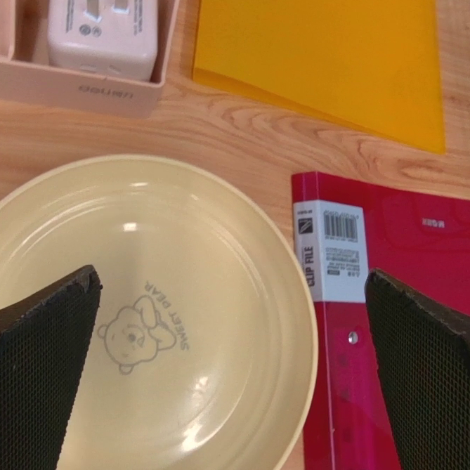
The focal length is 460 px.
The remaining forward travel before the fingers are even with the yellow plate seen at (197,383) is 1.6 cm.
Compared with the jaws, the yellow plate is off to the left.
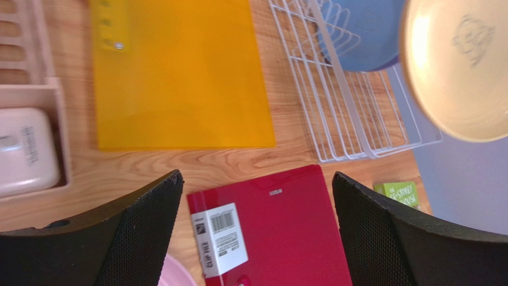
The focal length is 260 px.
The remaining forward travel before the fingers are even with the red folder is 8.2 cm.
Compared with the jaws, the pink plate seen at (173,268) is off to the left.
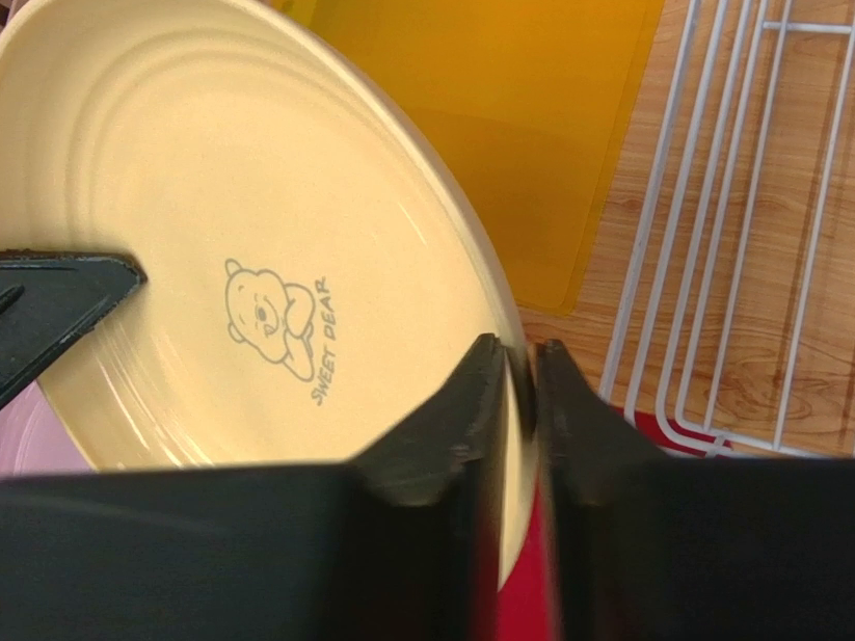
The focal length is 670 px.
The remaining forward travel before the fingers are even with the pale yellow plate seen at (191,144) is 6.5 cm.
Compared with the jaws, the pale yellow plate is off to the left.
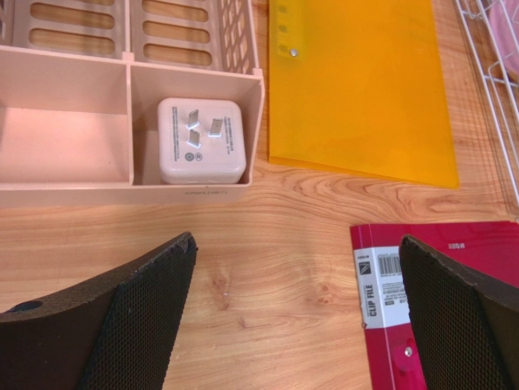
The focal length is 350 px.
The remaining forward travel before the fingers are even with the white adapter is 8.8 cm.
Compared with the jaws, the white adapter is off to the left.
